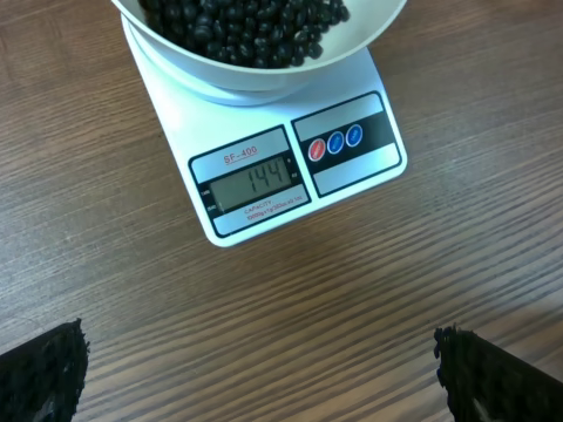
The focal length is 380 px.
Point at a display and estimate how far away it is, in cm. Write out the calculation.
Pixel: (259, 179)
Edge pixels: (215, 197), (286, 169)
Size in the image = sqrt((286 - 215)^2 + (197 - 169)^2) = 76 px
True size: about 5.0 cm
Depth = focal length * true size / size in the image = 380 * 5.0 / 76 = 25.0 cm
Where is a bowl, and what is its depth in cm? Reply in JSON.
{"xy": [269, 77], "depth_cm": 17.7}
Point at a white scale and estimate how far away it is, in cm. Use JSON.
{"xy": [279, 157], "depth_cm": 25.3}
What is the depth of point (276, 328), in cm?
26.5
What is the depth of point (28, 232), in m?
0.244
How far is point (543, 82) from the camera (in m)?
0.313
